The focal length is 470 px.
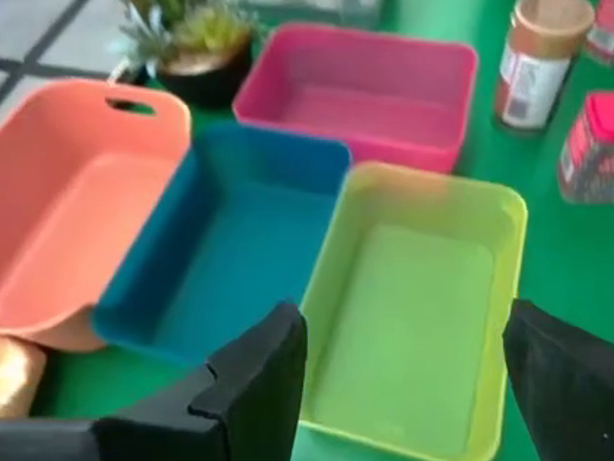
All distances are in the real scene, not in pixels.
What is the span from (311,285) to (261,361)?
24.2cm

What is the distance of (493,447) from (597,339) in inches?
8.36

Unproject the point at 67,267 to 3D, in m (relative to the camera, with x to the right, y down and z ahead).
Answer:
(-0.211, 0.034, 0.445)

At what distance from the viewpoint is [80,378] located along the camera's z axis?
1.278ft

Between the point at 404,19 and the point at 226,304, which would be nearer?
the point at 226,304

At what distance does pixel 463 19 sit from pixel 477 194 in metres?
0.30

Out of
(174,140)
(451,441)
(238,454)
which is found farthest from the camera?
(174,140)

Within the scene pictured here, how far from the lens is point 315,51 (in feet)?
1.59

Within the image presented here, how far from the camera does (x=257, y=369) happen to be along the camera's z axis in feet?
0.24

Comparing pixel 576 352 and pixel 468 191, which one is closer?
pixel 576 352

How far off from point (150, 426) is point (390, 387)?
1.074 feet

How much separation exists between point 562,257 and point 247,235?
278 millimetres

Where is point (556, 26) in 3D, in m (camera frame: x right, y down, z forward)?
(0.214, -0.175, 0.387)

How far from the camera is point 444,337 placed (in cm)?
36.0

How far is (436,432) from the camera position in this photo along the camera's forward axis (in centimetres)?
32.3

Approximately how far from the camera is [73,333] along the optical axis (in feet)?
1.16

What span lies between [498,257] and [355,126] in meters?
0.20

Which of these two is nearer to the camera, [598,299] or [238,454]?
[238,454]

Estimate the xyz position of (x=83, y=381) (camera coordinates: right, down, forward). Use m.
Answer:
(-0.174, 0.119, 0.388)

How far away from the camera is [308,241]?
0.42 metres

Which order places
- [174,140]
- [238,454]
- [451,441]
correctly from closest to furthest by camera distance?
[238,454] < [451,441] < [174,140]

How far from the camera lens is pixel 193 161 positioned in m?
0.40

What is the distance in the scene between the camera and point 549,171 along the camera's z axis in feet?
1.42
